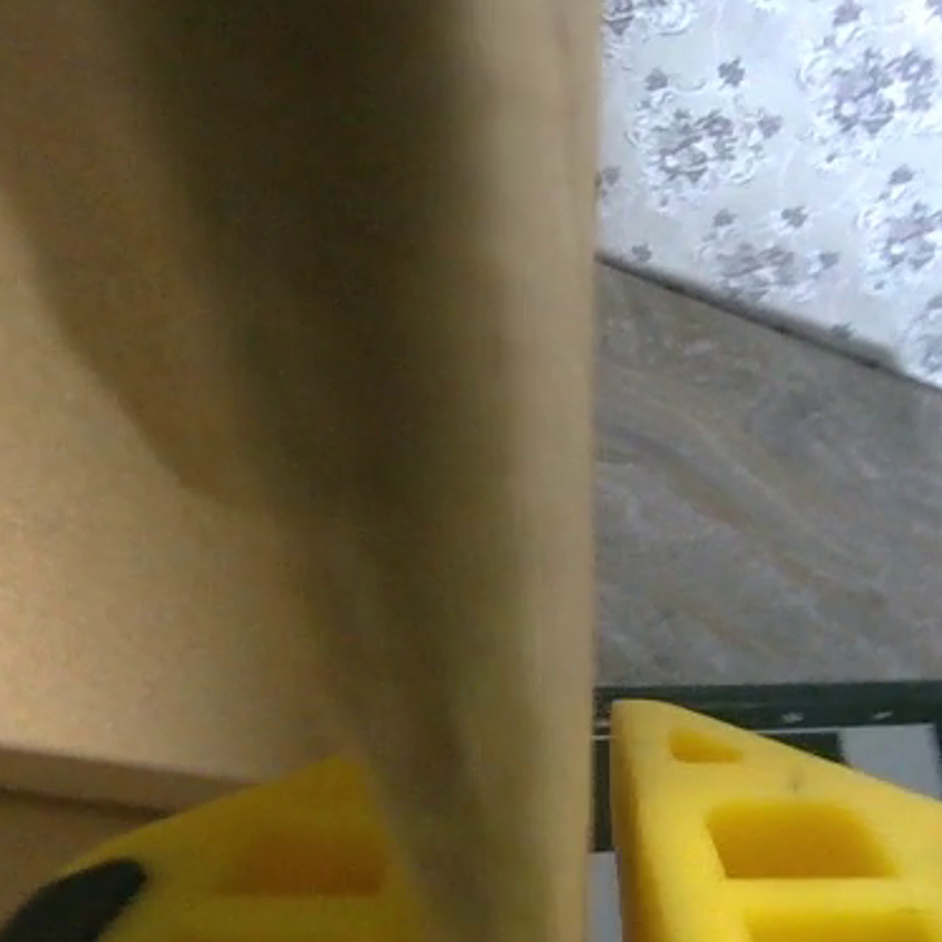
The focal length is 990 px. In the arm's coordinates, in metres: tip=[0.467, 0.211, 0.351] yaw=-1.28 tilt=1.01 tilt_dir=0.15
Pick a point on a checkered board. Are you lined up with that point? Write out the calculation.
Checkered board: pixel (902, 734)
Where the gripper would land if it went straight down: (372, 927)
Gap right in the picture ≈ 0.207 m
Gap up in the picture ≈ 0.065 m
Picture right, in the arm's axes = (cos(yaw), sin(yaw)) = (cos(-1.28), sin(-1.28)) = (0.287, -0.958)
Picture up, in the arm's axes = (-sin(yaw), cos(yaw)) = (0.958, 0.287)
Move = gap right * picture right + gap up * picture up = 0.207 * (0.287, -0.958) + 0.065 * (0.958, 0.287) = (0.122, -0.180) m
Goal = tip + move = (0.467, 0.211) + (0.122, -0.180) = (0.589, 0.031) m
Length of the move = sqrt(0.122^2 + (-0.180)^2) = 0.217 m
Lined up (within 0.02 m)? 0.217 >= 0.02, so no
